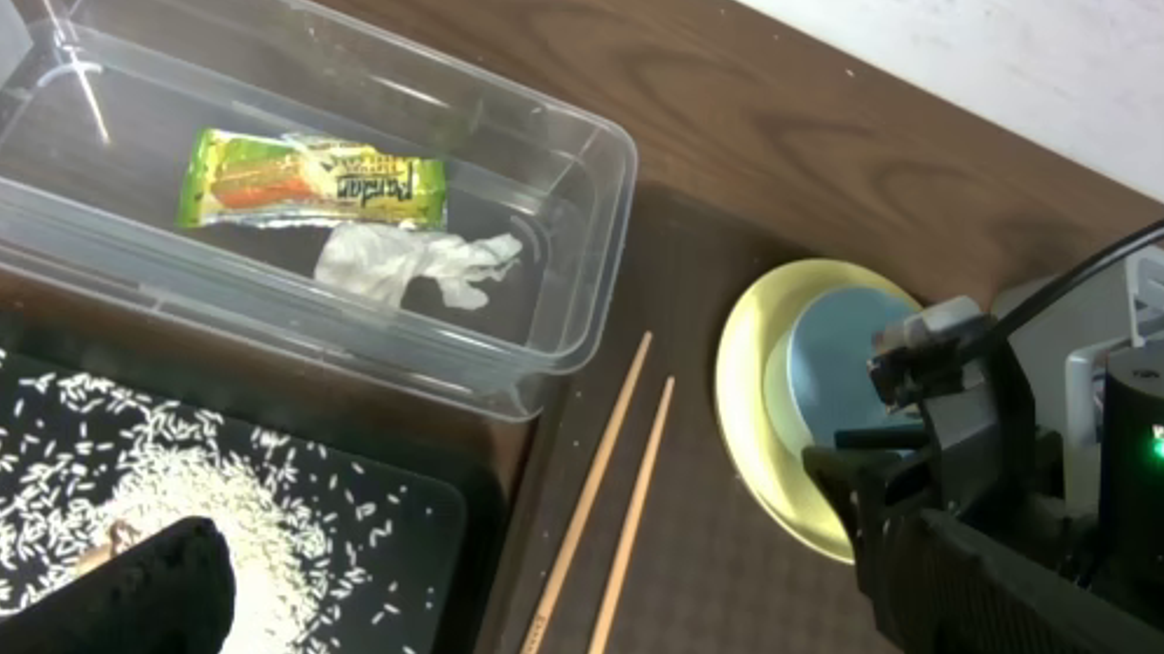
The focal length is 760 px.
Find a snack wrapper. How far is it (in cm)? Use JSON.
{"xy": [300, 179], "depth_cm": 40.9}
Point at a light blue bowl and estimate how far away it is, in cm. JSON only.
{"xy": [816, 387], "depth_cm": 41.9}
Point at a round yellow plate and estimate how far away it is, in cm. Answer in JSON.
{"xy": [769, 308], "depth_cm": 46.9}
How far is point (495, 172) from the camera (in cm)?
43.6
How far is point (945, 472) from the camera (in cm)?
29.2
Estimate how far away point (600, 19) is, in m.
0.538
